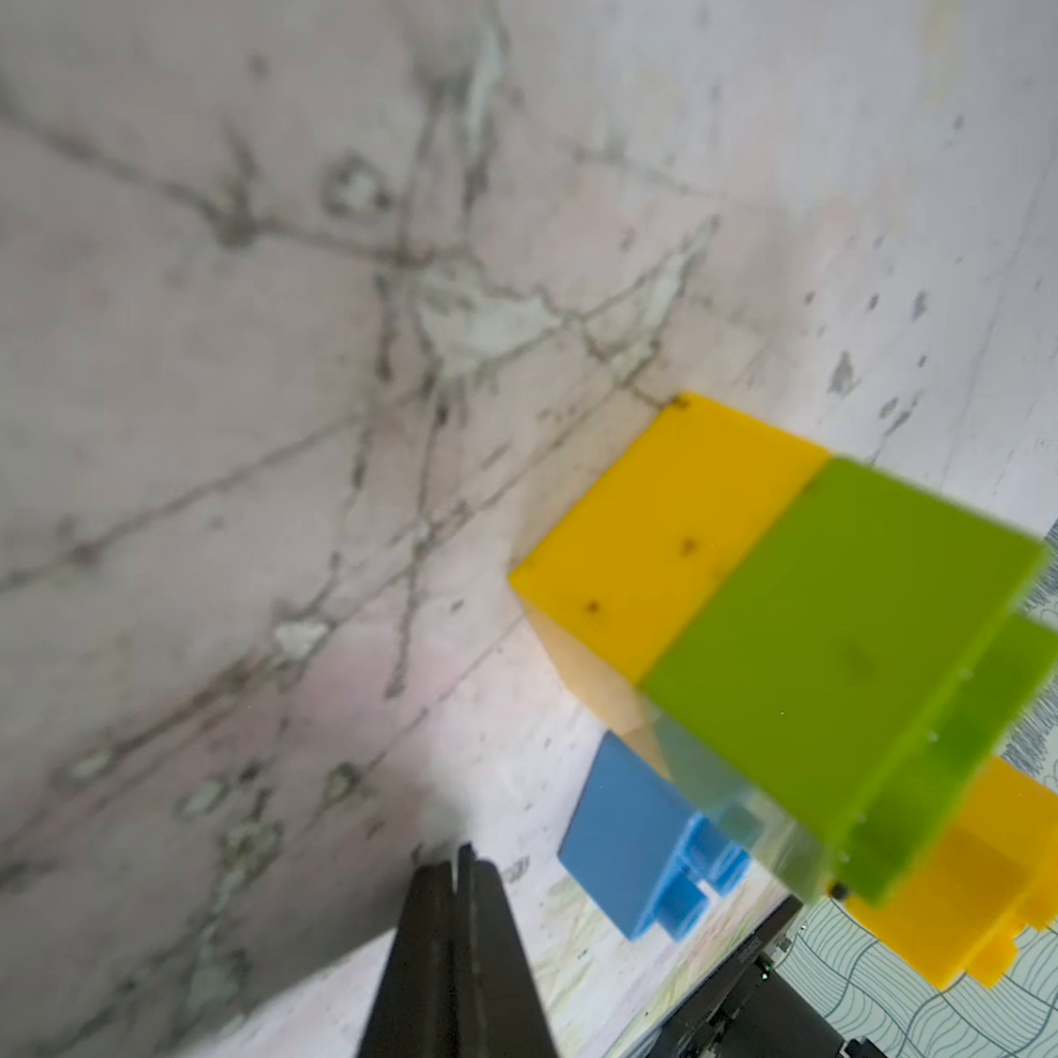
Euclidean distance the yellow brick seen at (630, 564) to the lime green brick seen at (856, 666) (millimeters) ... 22
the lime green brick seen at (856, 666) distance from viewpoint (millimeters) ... 54
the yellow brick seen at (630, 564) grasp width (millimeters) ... 18
